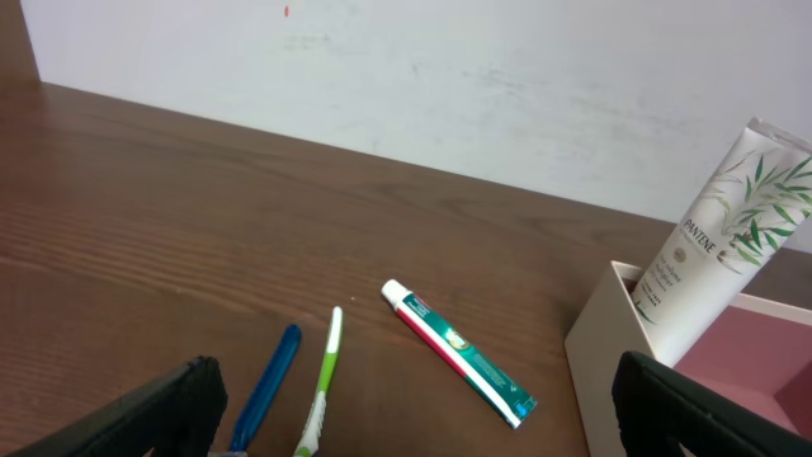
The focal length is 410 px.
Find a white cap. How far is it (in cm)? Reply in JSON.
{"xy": [396, 292], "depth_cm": 34.0}
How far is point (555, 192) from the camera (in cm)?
62.2
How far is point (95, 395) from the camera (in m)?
0.239
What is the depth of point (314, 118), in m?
0.591
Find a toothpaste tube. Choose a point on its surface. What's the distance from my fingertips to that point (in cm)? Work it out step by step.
Where the fingertips would meet: at (405, 375), depth ≈ 9.5 cm
Toothpaste tube: at (505, 395), depth ≈ 28.6 cm
Ahead = object depth − fingertip depth = 28.6 − 9.5 = 19.1 cm
Right of the fingertips ≈ 6.8 cm
Down from the fingertips ≈ 8.2 cm
Straight-line distance = √(ahead² + right² + down²) = √(19.1² + 6.8² + 8.2²) = 21.9 cm
